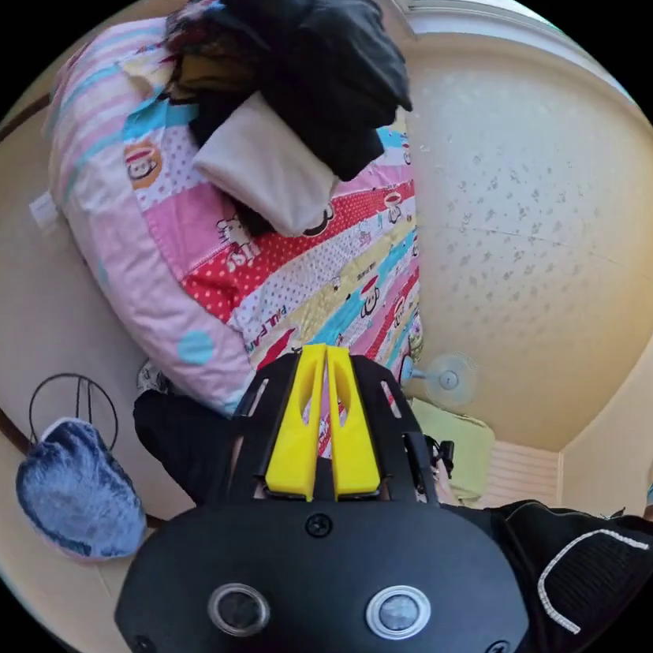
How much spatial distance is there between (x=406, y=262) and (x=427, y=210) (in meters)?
0.449

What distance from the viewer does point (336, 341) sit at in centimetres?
80.6

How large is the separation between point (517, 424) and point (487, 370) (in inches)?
47.38

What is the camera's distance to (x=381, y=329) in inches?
48.52

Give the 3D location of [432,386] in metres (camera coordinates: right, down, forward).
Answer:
(0.957, 0.516, 1.824)

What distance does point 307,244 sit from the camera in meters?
0.593

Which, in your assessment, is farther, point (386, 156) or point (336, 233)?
point (386, 156)

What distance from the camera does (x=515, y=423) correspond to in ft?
7.001

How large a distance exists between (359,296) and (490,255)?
4.135ft

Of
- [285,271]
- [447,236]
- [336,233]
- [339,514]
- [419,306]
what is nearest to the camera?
[339,514]

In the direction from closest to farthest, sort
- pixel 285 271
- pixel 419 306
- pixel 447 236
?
pixel 285 271 < pixel 447 236 < pixel 419 306

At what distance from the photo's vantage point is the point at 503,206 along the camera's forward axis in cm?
112.0

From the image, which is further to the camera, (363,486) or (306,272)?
(306,272)

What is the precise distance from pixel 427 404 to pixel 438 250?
195.2 cm

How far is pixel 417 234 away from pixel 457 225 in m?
0.309

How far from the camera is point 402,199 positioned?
120.1cm

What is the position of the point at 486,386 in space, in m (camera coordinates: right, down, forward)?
(1.819, 0.623, 2.075)

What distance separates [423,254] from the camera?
5.443 ft

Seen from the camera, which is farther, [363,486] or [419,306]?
[419,306]

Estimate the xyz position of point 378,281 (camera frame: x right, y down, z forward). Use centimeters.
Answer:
(24.7, -21.7, 105.4)

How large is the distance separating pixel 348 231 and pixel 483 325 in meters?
1.672

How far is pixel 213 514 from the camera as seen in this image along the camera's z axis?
4.1cm

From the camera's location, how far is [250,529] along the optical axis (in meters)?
0.039
